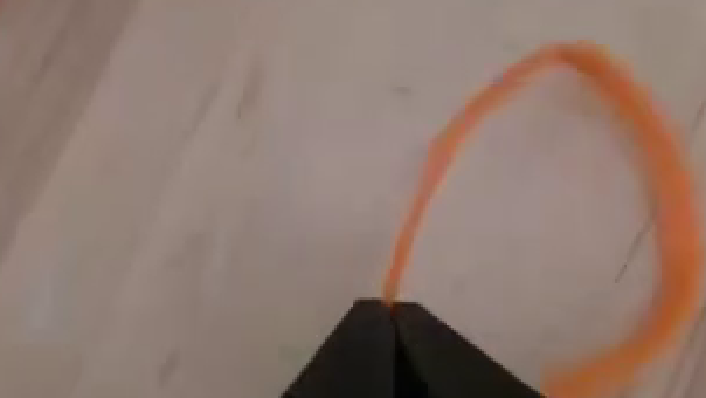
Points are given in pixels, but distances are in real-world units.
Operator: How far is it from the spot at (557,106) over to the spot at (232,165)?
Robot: Straight-line distance, the spot at (557,106) to the spot at (232,165): 0.056 m.
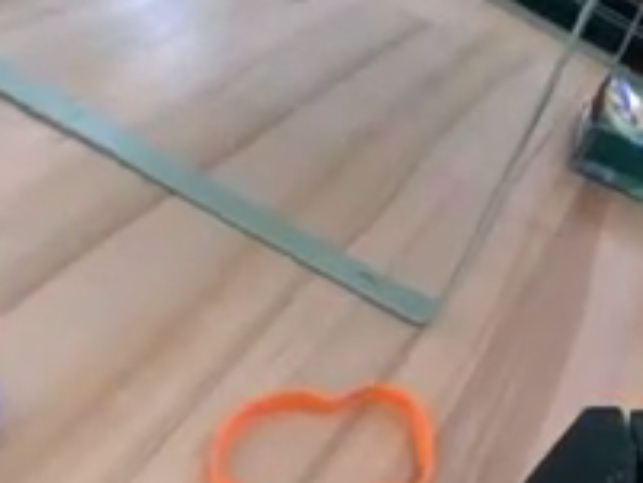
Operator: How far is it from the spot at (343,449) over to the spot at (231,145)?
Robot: Straight-line distance, the spot at (343,449) to the spot at (231,145): 0.147 m.
